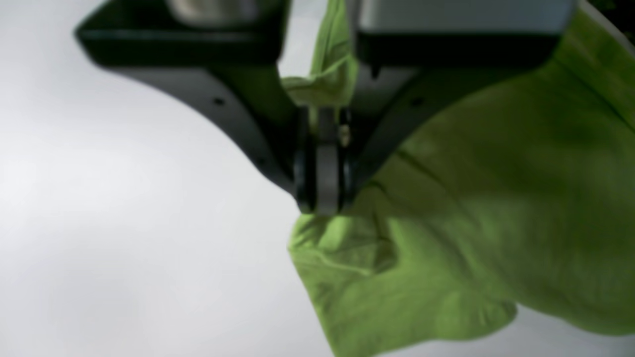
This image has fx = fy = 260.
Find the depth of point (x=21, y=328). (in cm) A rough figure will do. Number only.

16

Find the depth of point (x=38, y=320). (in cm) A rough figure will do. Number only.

16

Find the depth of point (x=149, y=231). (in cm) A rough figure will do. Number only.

18

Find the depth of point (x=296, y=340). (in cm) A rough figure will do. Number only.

18

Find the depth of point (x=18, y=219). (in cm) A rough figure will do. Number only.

16

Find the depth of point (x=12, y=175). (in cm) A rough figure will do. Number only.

17

